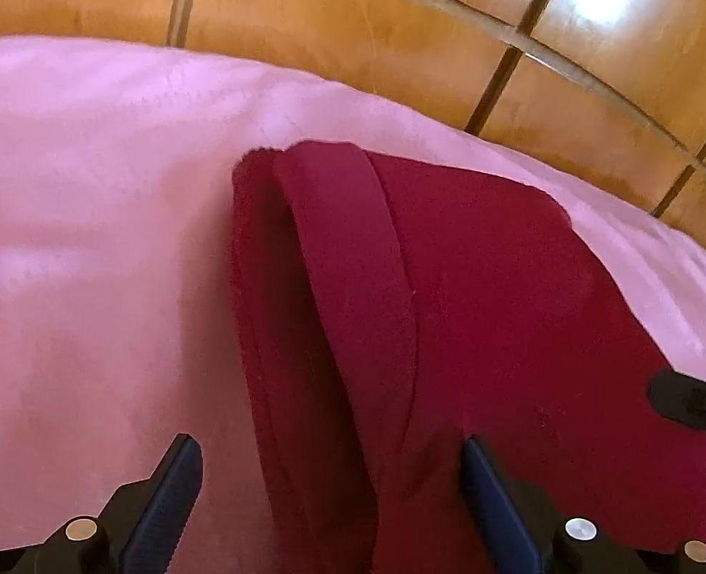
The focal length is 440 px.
Question: In three-dimensional space, how far apart are the surface at [343, 250] and the surface at [160, 439] (cm)?
Answer: 9.5 cm

Question: Which has the larger depth value, the surface at [160, 439] or the surface at [117, 67]?
Answer: The surface at [117, 67]

Question: Can you see whether the surface at [247, 449] or the surface at [325, 113] is farther from the camera?
Answer: The surface at [325, 113]

Question: Guess how far the surface at [343, 250] is from the lens. [cm]
Answer: 15.5 cm

Question: What's the distance to the surface at [110, 557] from the camera position (cm)?
Answer: 6.7 cm

Question: Guess how far the surface at [360, 19] is from the lens. [cm]
Answer: 46.3 cm

